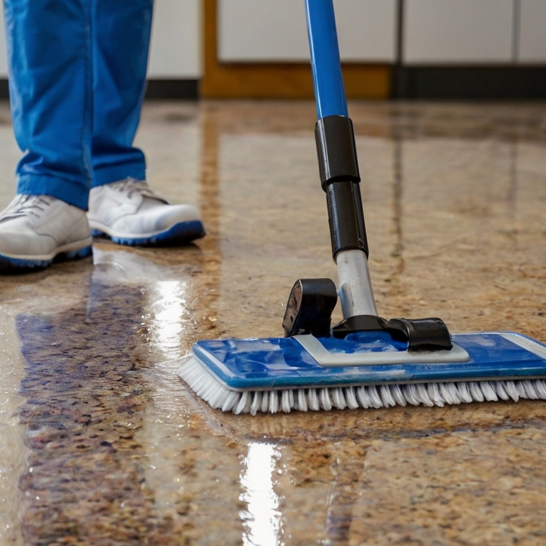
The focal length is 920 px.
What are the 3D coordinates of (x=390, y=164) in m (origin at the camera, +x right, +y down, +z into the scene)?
(0.28, -0.25, 2.16)

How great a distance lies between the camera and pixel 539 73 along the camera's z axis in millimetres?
4228

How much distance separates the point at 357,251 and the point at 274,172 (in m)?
1.27

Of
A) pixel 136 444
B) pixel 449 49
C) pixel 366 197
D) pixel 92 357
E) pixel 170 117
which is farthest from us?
pixel 449 49

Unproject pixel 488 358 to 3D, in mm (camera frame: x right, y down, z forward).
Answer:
(164, 65, 702)

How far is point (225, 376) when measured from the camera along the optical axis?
0.66m

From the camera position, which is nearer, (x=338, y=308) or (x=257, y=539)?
(x=257, y=539)

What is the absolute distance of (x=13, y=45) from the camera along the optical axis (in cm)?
121

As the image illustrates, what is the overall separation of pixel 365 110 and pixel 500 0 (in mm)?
940

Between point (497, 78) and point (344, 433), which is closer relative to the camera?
point (344, 433)

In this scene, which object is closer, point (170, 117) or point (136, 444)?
point (136, 444)

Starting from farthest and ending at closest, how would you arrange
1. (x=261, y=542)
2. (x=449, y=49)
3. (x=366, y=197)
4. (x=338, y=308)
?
1. (x=449, y=49)
2. (x=366, y=197)
3. (x=338, y=308)
4. (x=261, y=542)

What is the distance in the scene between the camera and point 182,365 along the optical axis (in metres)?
0.77

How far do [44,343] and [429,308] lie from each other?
0.40 metres

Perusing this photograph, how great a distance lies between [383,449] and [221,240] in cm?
75

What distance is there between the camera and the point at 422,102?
4.08m

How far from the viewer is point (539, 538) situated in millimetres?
509

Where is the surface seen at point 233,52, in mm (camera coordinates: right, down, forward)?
(-181, -1013, 4197)

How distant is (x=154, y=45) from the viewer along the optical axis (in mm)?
4081

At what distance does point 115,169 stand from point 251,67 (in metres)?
2.99

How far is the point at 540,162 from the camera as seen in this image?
2176 mm

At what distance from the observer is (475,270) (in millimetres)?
1157

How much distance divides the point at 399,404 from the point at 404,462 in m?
0.09
